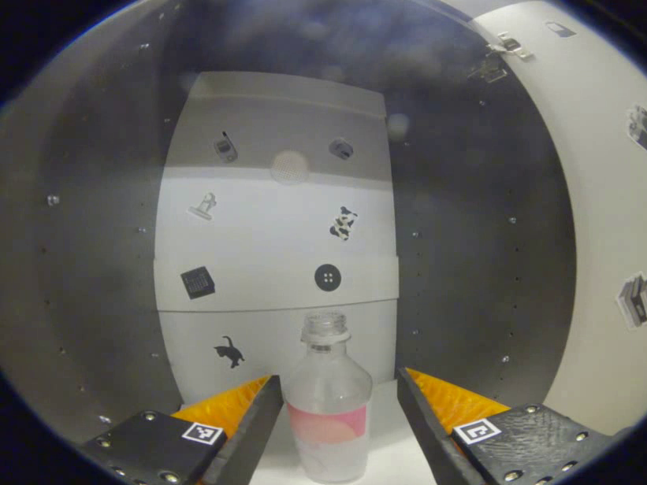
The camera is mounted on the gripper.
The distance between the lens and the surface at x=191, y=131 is 31.7 centimetres.
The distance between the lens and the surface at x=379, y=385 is 35.5 centimetres.
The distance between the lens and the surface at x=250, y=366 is 31.3 centimetres.
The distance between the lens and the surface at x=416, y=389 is 11.1 centimetres.
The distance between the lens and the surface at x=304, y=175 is 37.2 centimetres.
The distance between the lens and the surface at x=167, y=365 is 26.2 centimetres.
